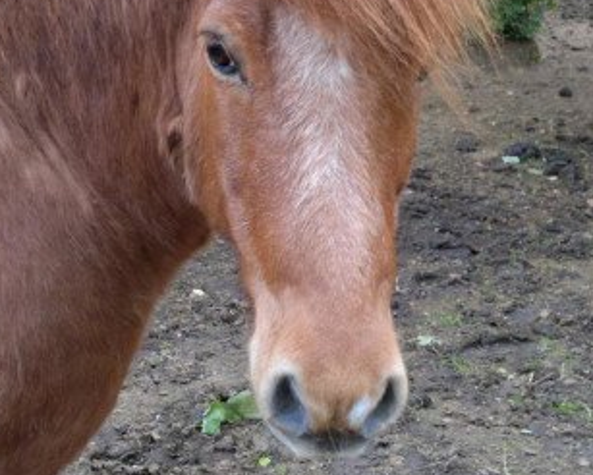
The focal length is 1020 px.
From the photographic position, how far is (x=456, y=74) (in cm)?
199

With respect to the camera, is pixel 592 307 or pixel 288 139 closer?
pixel 288 139

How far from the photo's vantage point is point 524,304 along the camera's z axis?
4.75 m

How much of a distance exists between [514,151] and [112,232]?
16.1 ft

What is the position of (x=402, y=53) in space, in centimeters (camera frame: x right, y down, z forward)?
(18, -32, 174)

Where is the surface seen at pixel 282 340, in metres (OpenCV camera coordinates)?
(-0.02, 0.16, 1.63)

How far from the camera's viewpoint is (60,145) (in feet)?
6.88

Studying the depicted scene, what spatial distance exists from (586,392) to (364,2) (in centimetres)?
282

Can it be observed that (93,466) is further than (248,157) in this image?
Yes

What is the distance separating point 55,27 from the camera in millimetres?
2074

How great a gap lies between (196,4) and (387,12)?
0.40 metres

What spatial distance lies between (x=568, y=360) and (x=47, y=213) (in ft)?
9.36

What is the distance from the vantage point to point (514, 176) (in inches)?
247

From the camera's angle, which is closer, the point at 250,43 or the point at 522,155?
the point at 250,43

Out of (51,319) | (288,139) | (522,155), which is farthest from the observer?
(522,155)

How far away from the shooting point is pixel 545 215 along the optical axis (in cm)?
574

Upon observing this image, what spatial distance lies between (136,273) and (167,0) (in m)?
0.59

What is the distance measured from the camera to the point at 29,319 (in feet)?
6.57

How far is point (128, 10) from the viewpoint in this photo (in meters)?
2.04

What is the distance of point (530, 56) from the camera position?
29.3ft

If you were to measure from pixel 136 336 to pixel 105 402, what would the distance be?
153mm

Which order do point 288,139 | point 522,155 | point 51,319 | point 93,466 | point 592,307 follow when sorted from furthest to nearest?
point 522,155, point 592,307, point 93,466, point 51,319, point 288,139

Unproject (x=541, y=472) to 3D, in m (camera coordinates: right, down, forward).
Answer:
(0.86, 0.82, 3.63)
